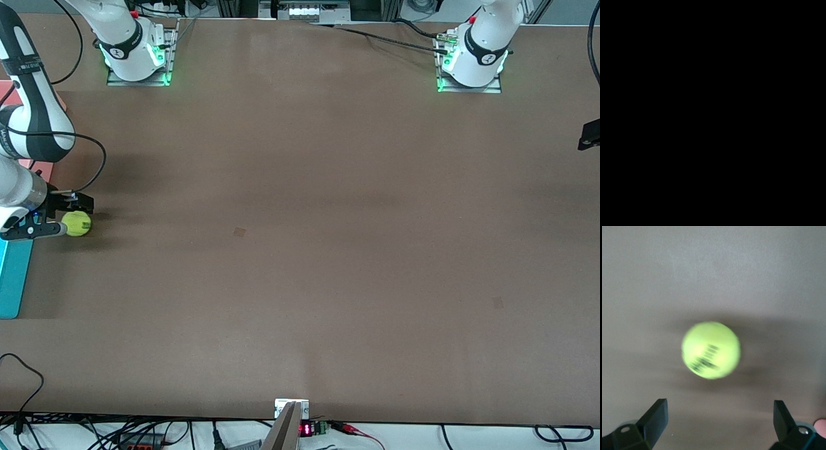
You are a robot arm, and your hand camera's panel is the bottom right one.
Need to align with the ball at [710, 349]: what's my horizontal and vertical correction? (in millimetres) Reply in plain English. Move 12 mm left and 46 mm up to align with the ball at [710, 349].
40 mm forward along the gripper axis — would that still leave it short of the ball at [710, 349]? no
